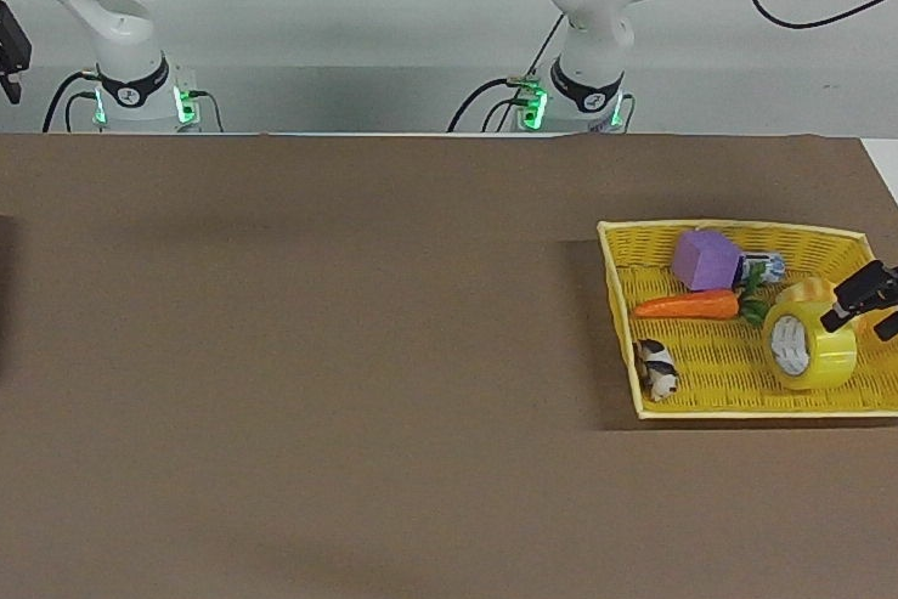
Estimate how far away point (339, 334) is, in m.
1.020
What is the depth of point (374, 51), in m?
1.877
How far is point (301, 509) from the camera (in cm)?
87.8
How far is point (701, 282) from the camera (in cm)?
101.6
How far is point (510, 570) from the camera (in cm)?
84.0
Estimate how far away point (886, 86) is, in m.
1.991
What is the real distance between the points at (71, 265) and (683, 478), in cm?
86.7
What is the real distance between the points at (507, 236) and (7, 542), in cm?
77.6
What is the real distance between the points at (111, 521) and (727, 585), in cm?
70.1
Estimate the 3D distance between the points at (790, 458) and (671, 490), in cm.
16.4
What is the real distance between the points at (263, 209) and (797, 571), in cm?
83.1
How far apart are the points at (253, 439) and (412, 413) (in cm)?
20.3
